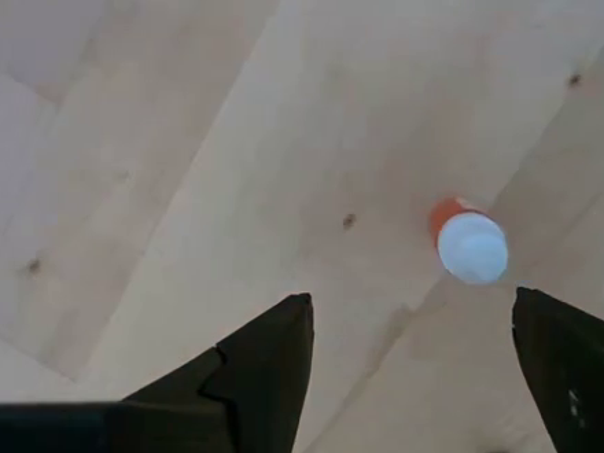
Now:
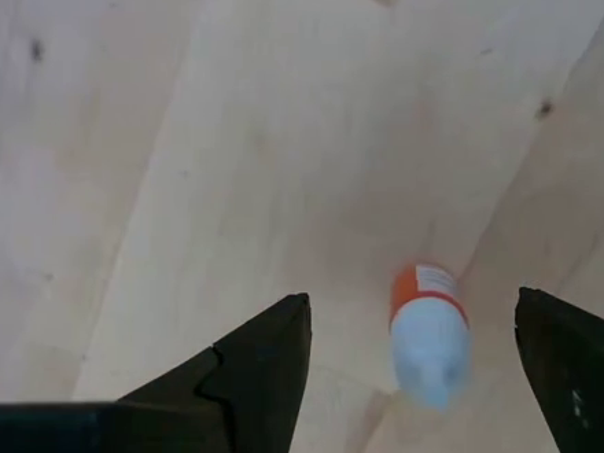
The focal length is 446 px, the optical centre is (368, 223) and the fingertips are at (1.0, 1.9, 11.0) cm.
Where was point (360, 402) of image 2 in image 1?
[387, 316]
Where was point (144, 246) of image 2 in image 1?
[217, 158]
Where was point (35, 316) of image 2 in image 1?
[105, 210]
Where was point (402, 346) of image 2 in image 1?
[445, 256]
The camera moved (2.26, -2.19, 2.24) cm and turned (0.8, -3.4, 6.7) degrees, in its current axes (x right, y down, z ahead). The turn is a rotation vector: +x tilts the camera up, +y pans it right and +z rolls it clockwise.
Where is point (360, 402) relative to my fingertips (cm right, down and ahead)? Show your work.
Match in image 1: (387, 316)
Lens distortion: small
Corrected for the turn = (387, 316) rotated by (-0.8, 3.4, -6.7) degrees = (425, 319)
Disparity in y = 319 - 402 = -83 px
Pixels from centre = 319 - 223 = 96 px
Depth = (focal length * move down - pixels from centre * move ahead) / disparity = (446 * (-2.19) - 96 * 2.24) / (-83) = (-976.74 - 215.04) / (-83) = -1191.78 / (-83) = 14.4 cm
Right of the camera = (x - centre x) * depth / focal length = (360 - 368) * 14.4 / 446 = -0.3 cm
Down from the camera = (y - centre y) * depth / focal length = (402 - 223) * 14.4 / 446 = 5.8 cm
Offset = (right, down, depth) - fingertips = (-0.3, 5.8, 14.4) - (1.0, 1.9, 11.0) = (-1.3, 3.9, 3.4) cm
Between the fingers? no
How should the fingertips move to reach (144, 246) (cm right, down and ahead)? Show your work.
Match in image 1: (217, 158)
Lens distortion: small
Corrected for the turn = (217, 158) rotated by (-0.8, 3.4, -6.7) degrees = (240, 182)
Disparity in x = 240 - 144 = 96 px
Pixels from centre = 240 - 368 = -128 px
Depth = (focal length * move right - pixels from centre * move ahead) / disparity = (446 * 2.26 - (-128) * 2.24) / 96 = (1007.96 - (-286.72)) / 96 = 1294.68 / 96 = 13.5 cm
Right of the camera = (x - centre x) * depth / focal length = (144 - 368) * 13.5 / 446 = -6.8 cm
Down from the camera = (y - centre y) * depth / focal length = (246 - 223) * 13.5 / 446 = 0.7 cm
Offset = (right, down, depth) - fingertips = (-6.8, 0.7, 13.5) - (1.0, 1.9, 11.0) = (-7.8, -1.2, 2.5) cm
Between the fingers? no
